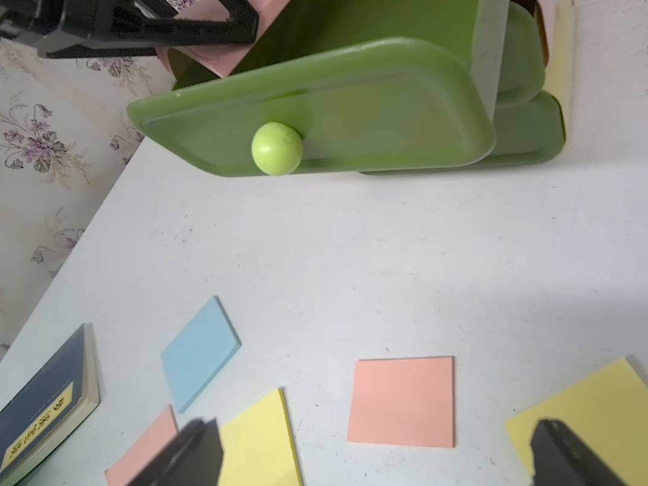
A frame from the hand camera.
Would a 400 mm advance along the gripper axis leave the fingertips short of the level of the light blue sticky note at [207, 344]? -> no
Which side is the light blue sticky note at [207, 344] on compared to the pink sticky note at [404, 389] in the image, right or left? -> left
